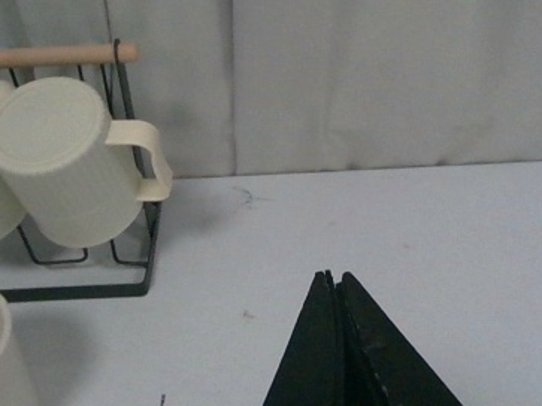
In camera coordinates, the point at (521, 323) has a depth of 17.3 in.
The camera sees the point at (32, 284) at a depth of 18.4 in.
Between the point at (475, 266) and the point at (105, 384), the distance is 11.6 in.
Measured point to point, the point at (432, 84) and the point at (32, 284) are 14.6 in apart.
The scene depth at the point at (105, 384) is 15.7 in.
Relative to the camera, the point at (475, 266) sits at a depth of 19.1 in.
Comparing the point at (72, 403) with the point at (432, 84), the object at greater depth is the point at (432, 84).
Taking depth into account, the point at (521, 323) and the point at (357, 261) are 5.1 in apart.
